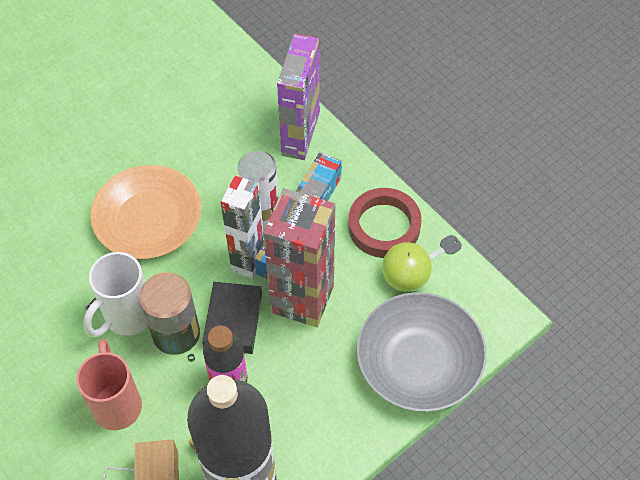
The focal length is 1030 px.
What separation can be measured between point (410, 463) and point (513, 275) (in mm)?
542

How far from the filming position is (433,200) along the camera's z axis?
2610mm

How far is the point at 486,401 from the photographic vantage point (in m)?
2.336

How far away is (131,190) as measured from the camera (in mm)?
1532

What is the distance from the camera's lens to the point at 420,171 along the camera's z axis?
265.5cm

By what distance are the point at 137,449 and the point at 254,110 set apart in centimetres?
58.4

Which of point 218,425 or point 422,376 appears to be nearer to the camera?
point 218,425

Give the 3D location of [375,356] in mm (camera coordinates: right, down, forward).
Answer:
(75, 157, 1389)

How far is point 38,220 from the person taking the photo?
151.5 cm

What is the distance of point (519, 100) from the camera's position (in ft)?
9.091

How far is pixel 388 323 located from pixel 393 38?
162.5 cm

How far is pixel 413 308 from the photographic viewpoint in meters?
1.416

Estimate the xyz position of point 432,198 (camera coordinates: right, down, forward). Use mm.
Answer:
(286, -105, 2613)

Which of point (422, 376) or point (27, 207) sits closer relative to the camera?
point (422, 376)

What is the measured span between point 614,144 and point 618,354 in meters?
0.604

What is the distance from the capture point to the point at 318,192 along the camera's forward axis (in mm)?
1482

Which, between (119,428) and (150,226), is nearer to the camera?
(119,428)
